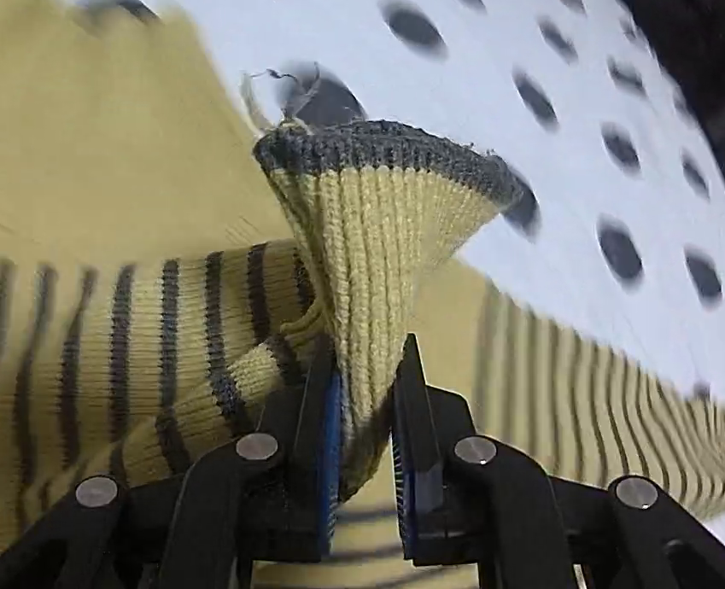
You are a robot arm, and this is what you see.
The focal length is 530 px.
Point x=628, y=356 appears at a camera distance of 0.365 meters.
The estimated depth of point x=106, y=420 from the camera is 0.176 meters.
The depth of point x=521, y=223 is 0.366 meters.
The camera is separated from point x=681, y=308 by 0.429 meters.
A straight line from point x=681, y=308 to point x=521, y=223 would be 0.207 meters long.
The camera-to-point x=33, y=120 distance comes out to 0.208 meters.
